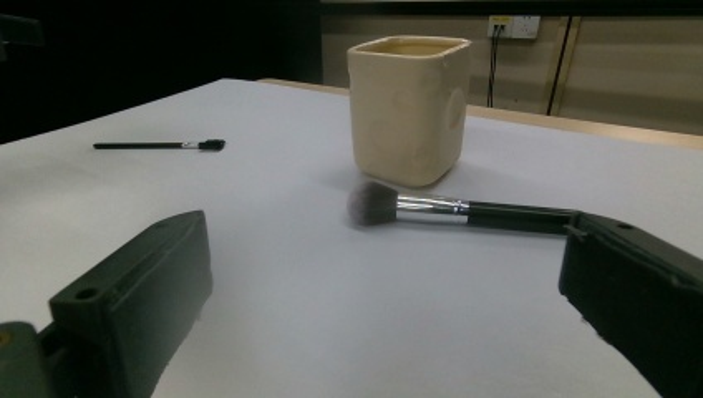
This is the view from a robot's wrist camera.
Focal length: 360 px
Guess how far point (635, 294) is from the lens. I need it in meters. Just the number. 0.068
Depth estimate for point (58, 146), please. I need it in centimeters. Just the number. 45.2
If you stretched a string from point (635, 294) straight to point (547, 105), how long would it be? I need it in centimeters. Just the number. 152.5
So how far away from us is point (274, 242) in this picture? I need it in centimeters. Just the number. 25.7
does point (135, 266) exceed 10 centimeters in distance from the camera No
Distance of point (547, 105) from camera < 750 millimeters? No
